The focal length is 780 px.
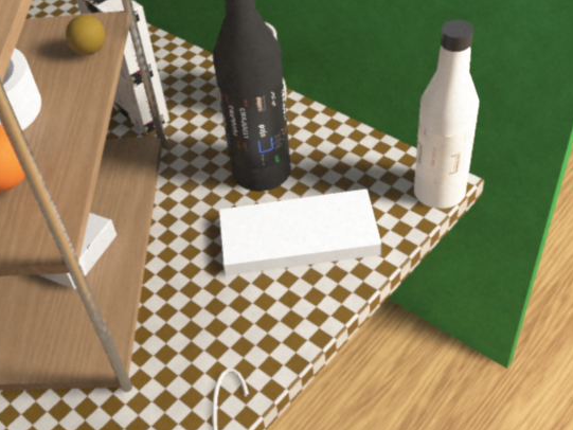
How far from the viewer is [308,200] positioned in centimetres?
93.8

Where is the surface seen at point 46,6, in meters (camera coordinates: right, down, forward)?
(-0.409, -0.355, 1.311)

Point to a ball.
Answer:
[85,35]

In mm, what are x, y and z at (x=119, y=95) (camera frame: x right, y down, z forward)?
(-231, -165, 1071)

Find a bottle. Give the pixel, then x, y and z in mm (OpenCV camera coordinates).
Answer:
(251, 88), at (-39, -139, 862)

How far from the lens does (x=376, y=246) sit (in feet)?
2.92

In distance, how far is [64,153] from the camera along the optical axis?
74.7cm

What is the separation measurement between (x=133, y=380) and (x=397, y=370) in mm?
931

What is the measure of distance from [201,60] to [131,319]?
1.563 feet

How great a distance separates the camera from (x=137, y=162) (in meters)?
1.02

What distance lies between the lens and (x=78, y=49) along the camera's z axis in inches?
32.60

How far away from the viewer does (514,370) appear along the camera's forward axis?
5.345ft

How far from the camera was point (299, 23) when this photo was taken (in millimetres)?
1386

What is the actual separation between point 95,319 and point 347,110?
0.85m

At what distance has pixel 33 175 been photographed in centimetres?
56.5
